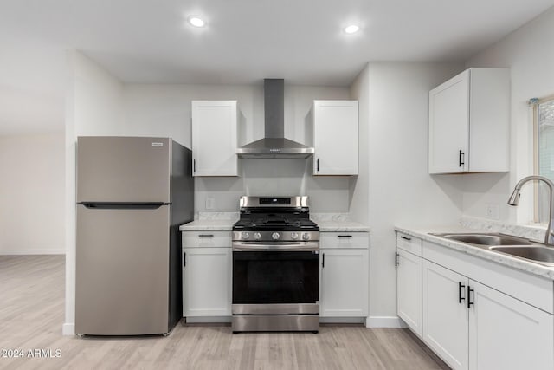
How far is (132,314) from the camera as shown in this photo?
91.4 inches

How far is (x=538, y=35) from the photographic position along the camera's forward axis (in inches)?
75.5

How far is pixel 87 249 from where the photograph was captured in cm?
232

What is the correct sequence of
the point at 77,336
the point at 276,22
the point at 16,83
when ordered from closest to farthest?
the point at 276,22 → the point at 77,336 → the point at 16,83

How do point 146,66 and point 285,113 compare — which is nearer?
point 146,66

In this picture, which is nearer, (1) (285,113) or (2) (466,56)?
(2) (466,56)

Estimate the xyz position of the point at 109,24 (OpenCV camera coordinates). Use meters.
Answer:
(-1.25, -1.20, 2.03)

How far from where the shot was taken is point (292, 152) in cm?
272

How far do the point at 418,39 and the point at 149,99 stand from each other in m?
2.86

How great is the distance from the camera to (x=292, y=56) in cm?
253

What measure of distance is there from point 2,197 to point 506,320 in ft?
25.8

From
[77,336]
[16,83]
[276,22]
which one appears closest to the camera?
[276,22]

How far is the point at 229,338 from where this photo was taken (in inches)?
94.0

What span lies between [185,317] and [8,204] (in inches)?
213

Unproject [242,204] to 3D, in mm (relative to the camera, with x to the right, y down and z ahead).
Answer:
(-390, 217, 3105)

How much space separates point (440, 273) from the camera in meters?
1.94

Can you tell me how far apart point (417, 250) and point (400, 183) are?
26.4 inches

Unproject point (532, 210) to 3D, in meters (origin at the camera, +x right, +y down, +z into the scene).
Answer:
(1.90, 0.19, 2.02)

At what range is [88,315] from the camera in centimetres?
232

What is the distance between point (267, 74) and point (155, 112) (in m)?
1.42

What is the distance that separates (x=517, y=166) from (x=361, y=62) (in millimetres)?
1567

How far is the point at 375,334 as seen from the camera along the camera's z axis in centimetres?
246
